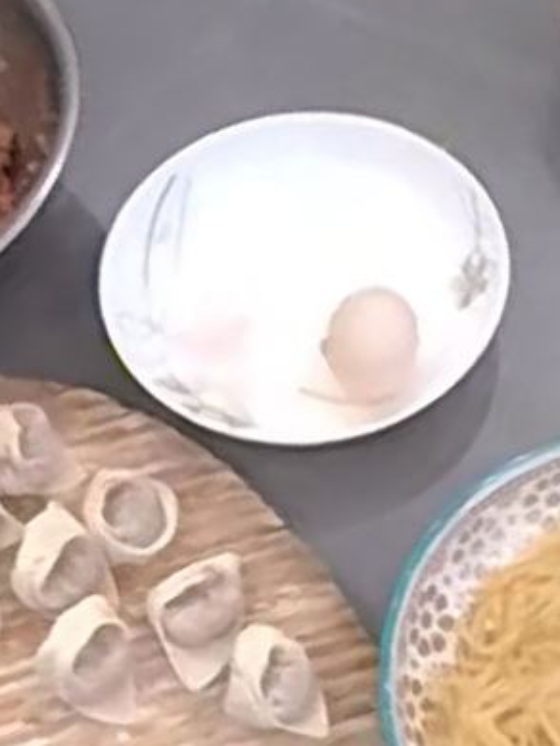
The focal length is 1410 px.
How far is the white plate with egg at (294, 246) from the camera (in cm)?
62.9
